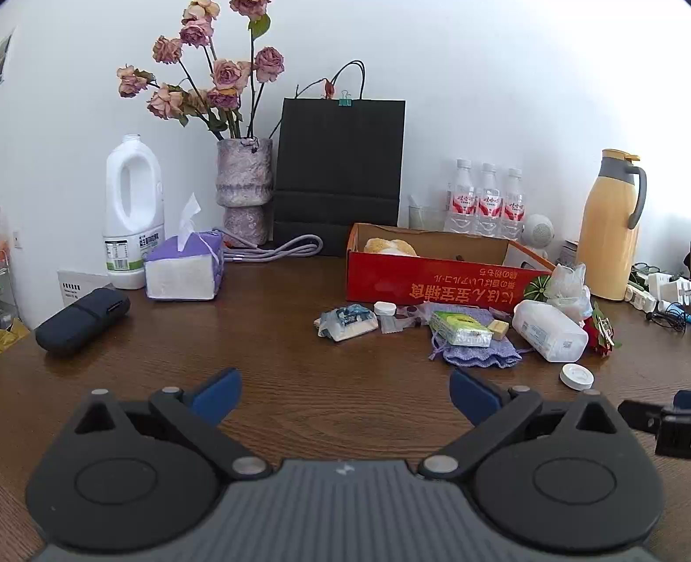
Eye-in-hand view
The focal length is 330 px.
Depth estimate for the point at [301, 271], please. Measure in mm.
Its depth is about 560 millimetres.
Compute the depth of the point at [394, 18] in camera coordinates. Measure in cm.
It's about 58.6 centimetres away.
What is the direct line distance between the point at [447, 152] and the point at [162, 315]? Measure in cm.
Roughly 65.6 centimetres.
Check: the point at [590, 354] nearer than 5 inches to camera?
no
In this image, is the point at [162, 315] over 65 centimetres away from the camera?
no
